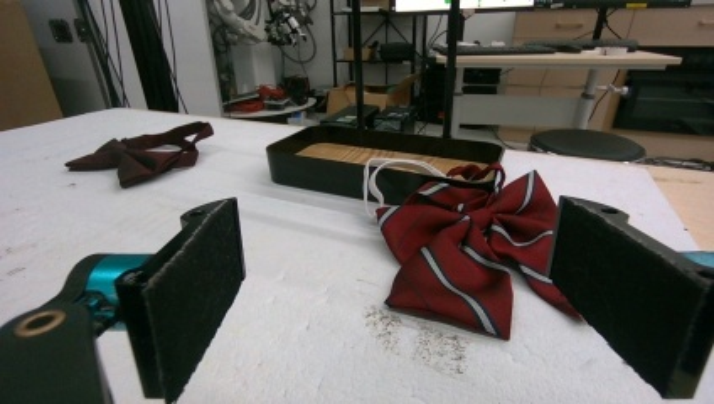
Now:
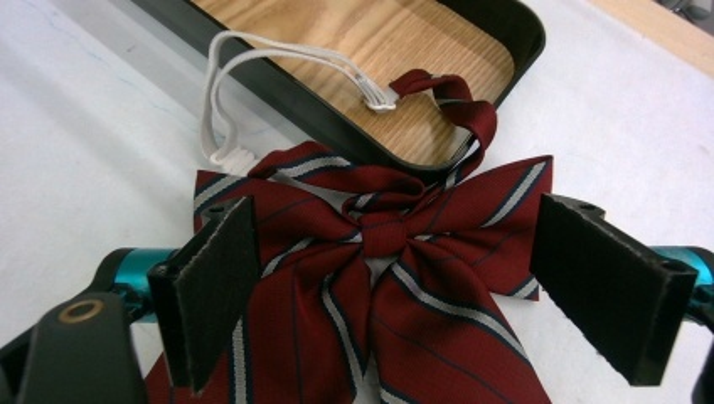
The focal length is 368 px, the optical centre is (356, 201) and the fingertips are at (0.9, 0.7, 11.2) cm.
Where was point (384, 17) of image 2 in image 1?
[422, 158]
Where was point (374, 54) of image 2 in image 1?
[429, 163]
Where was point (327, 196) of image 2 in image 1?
[444, 205]
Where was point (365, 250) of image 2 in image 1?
[474, 222]
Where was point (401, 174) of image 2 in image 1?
[473, 189]
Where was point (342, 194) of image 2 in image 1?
[450, 204]
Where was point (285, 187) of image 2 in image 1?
[421, 205]
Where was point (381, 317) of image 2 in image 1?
[500, 247]
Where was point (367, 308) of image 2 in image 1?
[490, 248]
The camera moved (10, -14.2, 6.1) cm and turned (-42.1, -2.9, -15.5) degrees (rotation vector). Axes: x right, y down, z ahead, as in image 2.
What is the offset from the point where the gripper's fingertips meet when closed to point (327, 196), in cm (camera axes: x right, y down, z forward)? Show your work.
In image 1: (444, 205)
Lens distortion: small
With the camera's turn undone = (444, 205) rotated by (42.1, 2.9, 15.5) degrees = (534, -82)
Disparity in y = -82 − 196 = -278 px
Pixels from centre = -82 − 201 = -283 px
Depth = (focal length × move down − pixels from centre × move ahead) ÷ disparity = (368 × (-14.2) − (-283) × 6.1) ÷ (-278) = (-5225.6 − (-1726.3)) ÷ (-278) = -3499.3 ÷ (-278) = 12.6 cm
Right of the camera = (x − centre x) × depth ÷ focal length = (327 − 356) × 12.6 ÷ 368 = -1.0 cm
Down from the camera = (y − centre y) × depth ÷ focal length = (196 − 201) × 12.6 ÷ 368 = -0.2 cm
Offset = (right, down, depth) − fingertips = (-1.0, -0.2, 12.6) − (0.9, 0.7, 11.2) = (-1.9, -0.9, 1.4) cm
Would closing now pinch that exact spot? no
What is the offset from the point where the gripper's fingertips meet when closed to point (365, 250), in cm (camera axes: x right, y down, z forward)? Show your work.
In image 1: (474, 222)
Lens distortion: small
With the camera's turn undone = (474, 222) rotated by (42.1, 2.9, 15.5) degrees = (558, -44)
Disparity in y = -44 − 250 = -294 px
Pixels from centre = -44 − 201 = -245 px
Depth = (focal length × move down − pixels from centre × move ahead) ÷ disparity = (368 × (-14.2) − (-245) × 6.1) ÷ (-294) = (-5225.6 − (-1494.5)) ÷ (-294) = -3731.1 ÷ (-294) = 12.7 cm
Right of the camera = (x − centre x) × depth ÷ focal length = (365 − 356) × 12.7 ÷ 368 = 0.3 cm
Down from the camera = (y − centre y) × depth ÷ focal length = (250 − 201) × 12.7 ÷ 368 = 1.7 cm
Offset = (right, down, depth) − fingertips = (0.3, 1.7, 12.7) − (0.9, 0.7, 11.2) = (-0.6, 1.0, 1.5) cm
Would closing now pinch that exact spot? maybe
